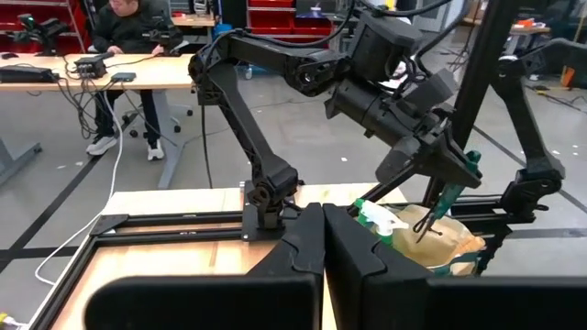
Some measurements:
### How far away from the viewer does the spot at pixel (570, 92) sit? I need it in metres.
It's 4.235 metres away.

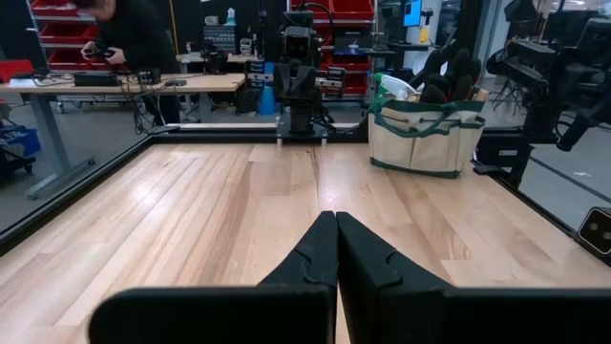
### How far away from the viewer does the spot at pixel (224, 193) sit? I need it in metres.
It's 0.521 metres away.

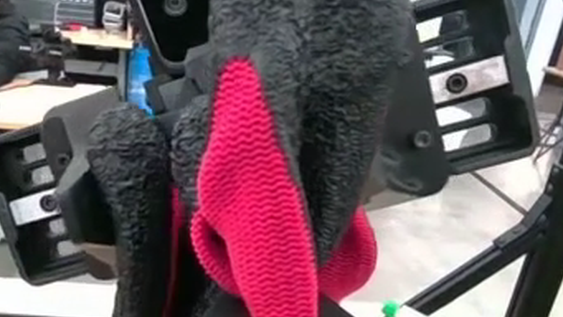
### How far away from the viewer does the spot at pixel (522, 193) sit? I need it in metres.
It's 4.147 metres away.

